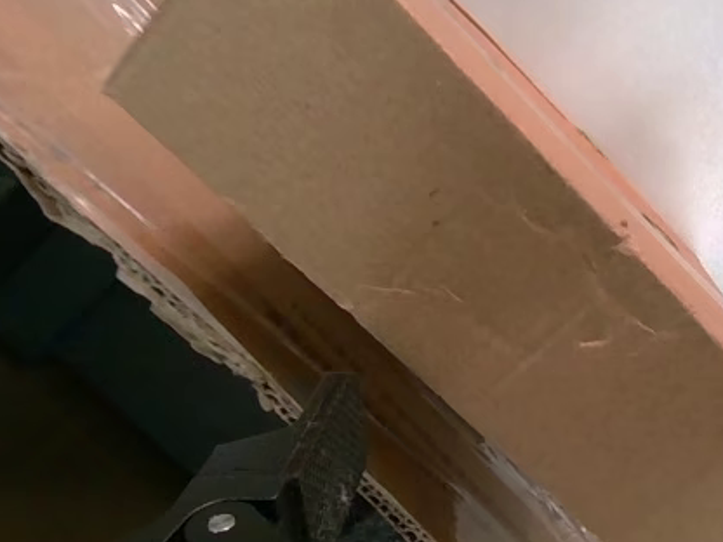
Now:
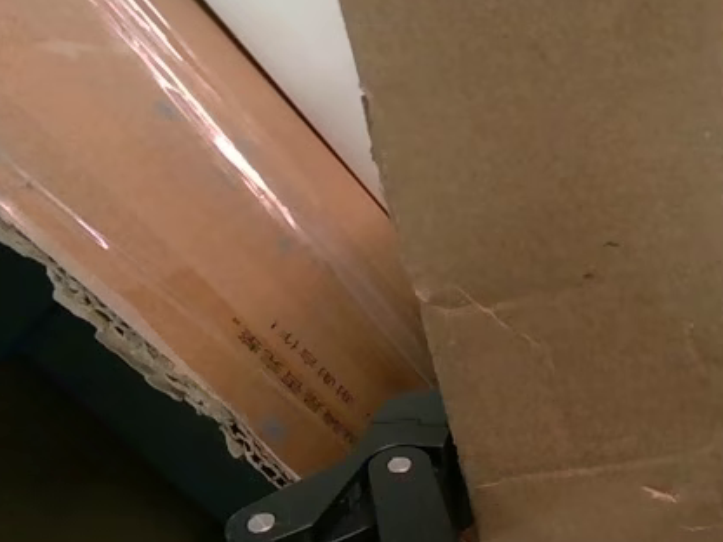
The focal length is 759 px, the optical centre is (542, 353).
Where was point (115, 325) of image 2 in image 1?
[168, 299]
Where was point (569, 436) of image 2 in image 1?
[531, 372]
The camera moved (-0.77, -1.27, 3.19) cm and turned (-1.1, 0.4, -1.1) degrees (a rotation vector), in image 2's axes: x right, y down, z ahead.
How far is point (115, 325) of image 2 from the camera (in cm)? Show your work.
Same point in image 1: (168, 299)
Lens distortion: small
With the camera's turn undone = (168, 299) rotated by (1.1, -0.4, 1.1) degrees = (162, 277)
Disparity in y = 277 − 325 = -48 px
Pixels from centre = 277 − 353 = -76 px
Depth = (focal length × move down − pixels from centre × move ahead) ÷ disparity = (759 × (-1.27) − (-76) × 3.19) ÷ (-48) = (-963.93 − (-242.44)) ÷ (-48) = -721.49 ÷ (-48) = 15.0 cm
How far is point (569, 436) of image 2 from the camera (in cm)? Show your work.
Same point in image 1: (531, 372)
Lens distortion: small
With the camera's turn undone = (531, 372) rotated by (1.1, -0.4, 1.1) degrees = (525, 357)
Disparity in y = 357 − 436 = -79 px
Pixels from centre = 357 − 353 = 4 px
Depth = (focal length × move down − pixels from centre × move ahead) ÷ disparity = (759 × (-1.27) − 4 × 3.19) ÷ (-79) = (-963.93 − 12.76) ÷ (-79) = -976.69 ÷ (-79) = 12.4 cm
